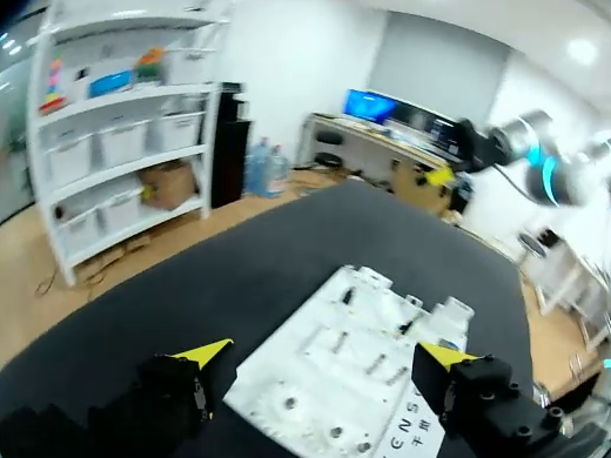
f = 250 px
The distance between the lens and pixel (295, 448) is 6.5in.
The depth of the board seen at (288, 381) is 9.1in.
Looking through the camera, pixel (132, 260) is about 47.7in away.
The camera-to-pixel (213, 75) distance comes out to 49.7in.
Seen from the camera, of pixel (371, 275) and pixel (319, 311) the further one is pixel (371, 275).
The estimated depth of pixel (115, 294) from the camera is 10.8in.
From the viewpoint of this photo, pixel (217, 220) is 68.0in away.
